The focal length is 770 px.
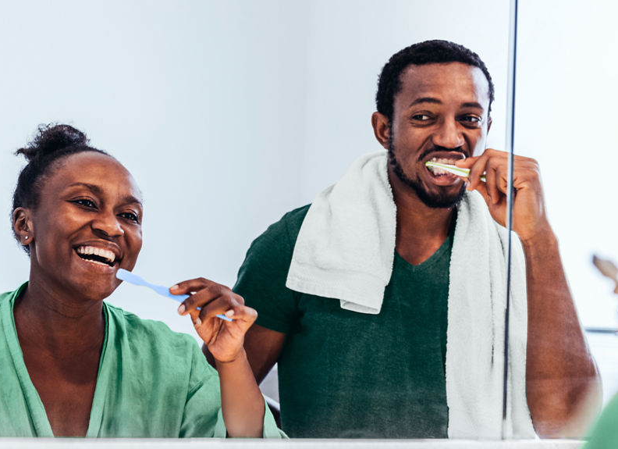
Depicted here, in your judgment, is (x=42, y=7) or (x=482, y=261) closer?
(x=42, y=7)

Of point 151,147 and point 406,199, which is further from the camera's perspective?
point 406,199

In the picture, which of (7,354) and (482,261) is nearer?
(7,354)

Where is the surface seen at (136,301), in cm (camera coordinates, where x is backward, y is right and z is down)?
(-82, -19, 8)

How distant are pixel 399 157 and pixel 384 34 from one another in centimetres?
16

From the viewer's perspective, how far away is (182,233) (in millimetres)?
846

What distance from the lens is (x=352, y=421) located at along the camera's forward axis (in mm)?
930

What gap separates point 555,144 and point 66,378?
0.76m

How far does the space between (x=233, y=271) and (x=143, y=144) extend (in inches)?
6.8

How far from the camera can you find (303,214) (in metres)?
0.94

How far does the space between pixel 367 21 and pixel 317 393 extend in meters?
0.47

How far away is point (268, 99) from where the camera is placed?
916 millimetres

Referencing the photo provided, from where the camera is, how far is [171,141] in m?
0.85

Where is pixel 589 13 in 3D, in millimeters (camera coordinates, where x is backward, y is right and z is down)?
(-1181, 422, -316)

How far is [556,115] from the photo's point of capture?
114 cm

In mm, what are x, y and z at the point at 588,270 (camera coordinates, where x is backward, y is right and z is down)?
(-1146, 415, 69)

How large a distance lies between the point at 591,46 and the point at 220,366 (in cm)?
75

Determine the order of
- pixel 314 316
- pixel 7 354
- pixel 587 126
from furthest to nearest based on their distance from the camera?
pixel 587 126
pixel 314 316
pixel 7 354

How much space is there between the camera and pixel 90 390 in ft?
2.63

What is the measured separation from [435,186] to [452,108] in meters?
0.11

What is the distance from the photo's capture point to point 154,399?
830 millimetres

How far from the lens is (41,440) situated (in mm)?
756

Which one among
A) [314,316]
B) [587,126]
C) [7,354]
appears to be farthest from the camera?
[587,126]
